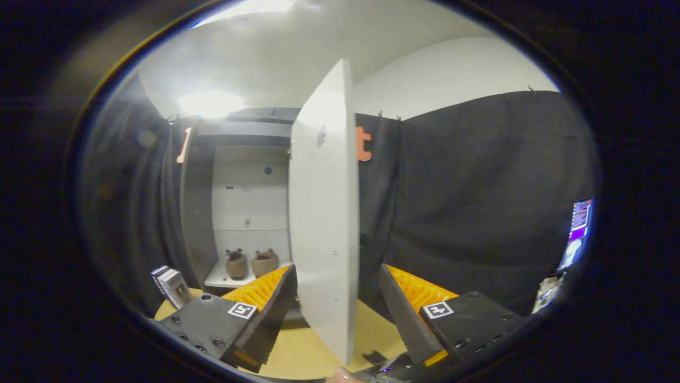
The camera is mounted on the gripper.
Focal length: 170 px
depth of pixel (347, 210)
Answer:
17.5cm
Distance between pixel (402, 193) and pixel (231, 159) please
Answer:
93.0cm
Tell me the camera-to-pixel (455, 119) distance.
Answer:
66.8cm
